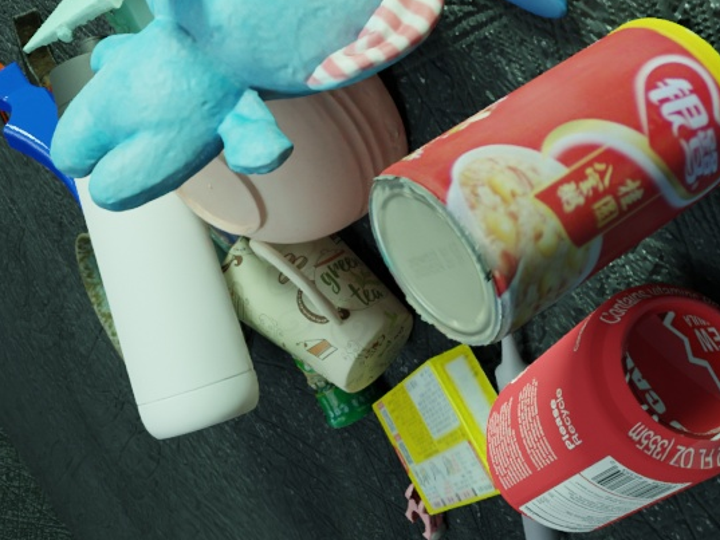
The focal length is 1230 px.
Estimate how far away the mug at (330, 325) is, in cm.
71.0
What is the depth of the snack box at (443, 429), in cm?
69.3
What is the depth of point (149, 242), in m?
0.688
